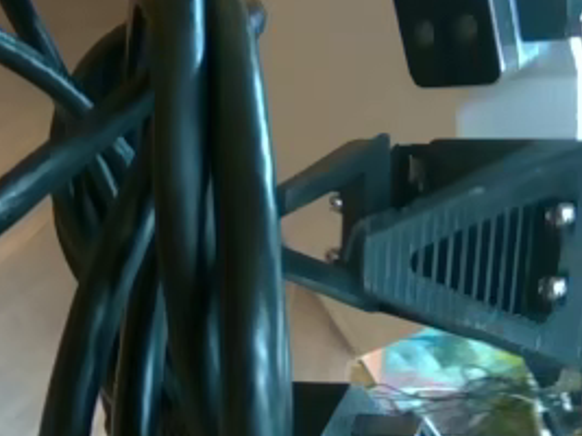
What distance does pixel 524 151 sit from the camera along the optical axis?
0.669 feet

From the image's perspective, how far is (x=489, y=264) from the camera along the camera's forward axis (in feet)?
0.635

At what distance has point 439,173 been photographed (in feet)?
0.842

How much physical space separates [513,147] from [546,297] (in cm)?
5.2

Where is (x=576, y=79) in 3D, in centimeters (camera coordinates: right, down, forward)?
(9.2, -4.4, 23.8)

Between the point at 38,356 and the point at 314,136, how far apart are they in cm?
51.1

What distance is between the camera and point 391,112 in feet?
2.798

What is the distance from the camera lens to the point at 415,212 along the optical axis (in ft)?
0.604

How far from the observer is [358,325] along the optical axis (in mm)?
971

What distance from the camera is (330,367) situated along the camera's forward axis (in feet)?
2.865

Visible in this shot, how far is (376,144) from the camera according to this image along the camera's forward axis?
264 mm

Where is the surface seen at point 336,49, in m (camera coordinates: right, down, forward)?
(0.051, -0.191, 0.835)

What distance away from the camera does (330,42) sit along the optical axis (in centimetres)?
83.3

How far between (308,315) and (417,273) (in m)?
0.712

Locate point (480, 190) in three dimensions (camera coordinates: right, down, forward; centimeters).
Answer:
(5.0, -0.7, 19.2)
